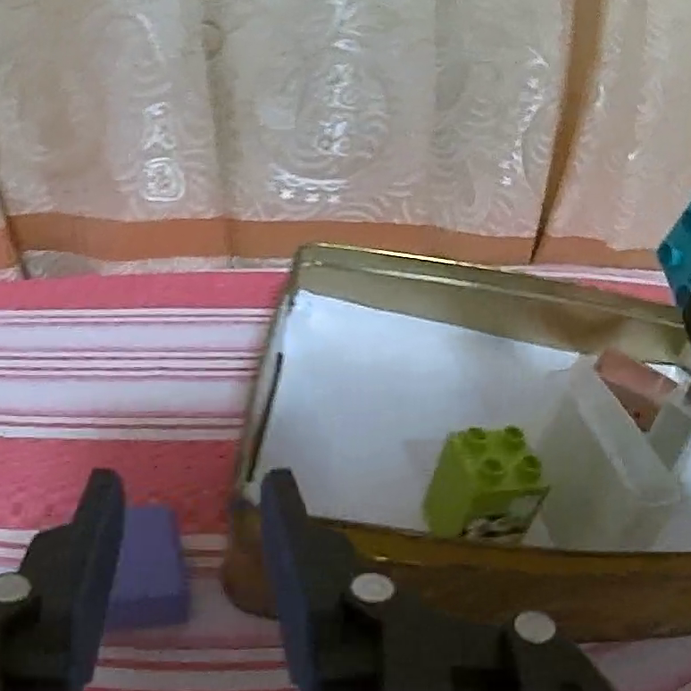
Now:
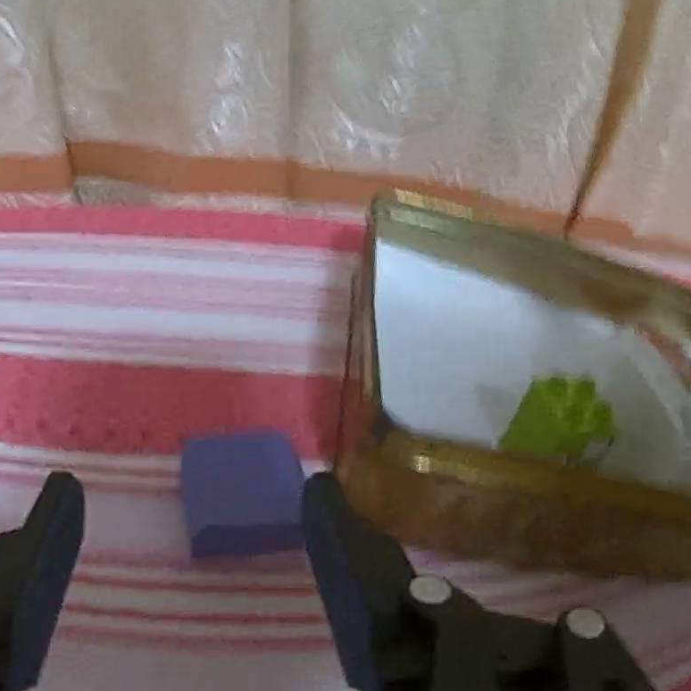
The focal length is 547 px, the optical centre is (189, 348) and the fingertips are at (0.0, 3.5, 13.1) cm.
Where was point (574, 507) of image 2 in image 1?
[490, 579]
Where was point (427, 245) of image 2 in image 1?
[361, 291]
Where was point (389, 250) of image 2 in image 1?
[316, 299]
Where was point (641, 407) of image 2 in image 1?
[580, 451]
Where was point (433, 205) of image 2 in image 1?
[371, 247]
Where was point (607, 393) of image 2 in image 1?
[540, 439]
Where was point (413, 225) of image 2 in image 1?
[344, 273]
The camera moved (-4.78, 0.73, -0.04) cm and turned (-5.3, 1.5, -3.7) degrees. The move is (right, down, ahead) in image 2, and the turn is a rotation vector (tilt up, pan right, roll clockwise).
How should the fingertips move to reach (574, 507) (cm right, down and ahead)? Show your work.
Same point in image 1: (490, 579)
Lens distortion: too large to triangulate
Depth ≈ 13.7 cm
Right of the camera ≈ 12.3 cm
Down from the camera ≈ 5.1 cm
Offset = (right, down, depth) - fingertips = (12.3, 5.1, 13.7) - (0.0, 3.5, 13.1) = (12.3, 1.6, 0.6) cm
Is that point where the fingertips would close? no
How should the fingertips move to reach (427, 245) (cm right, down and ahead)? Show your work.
Same point in image 1: (361, 291)
Lens distortion: too large to triangulate
Depth ≈ 30.3 cm
Right of the camera ≈ 14.3 cm
Down from the camera ≈ -6.2 cm
Offset = (right, down, depth) - fingertips = (14.3, -6.2, 30.3) - (0.0, 3.5, 13.1) = (14.3, -9.7, 17.2) cm
Is that point where the fingertips would close? no
